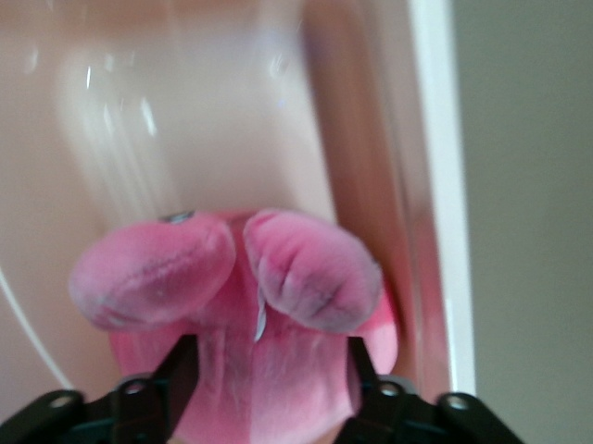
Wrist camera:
Q1. does the toy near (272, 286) fall within 0.05 meters of gripper tips
A1. yes

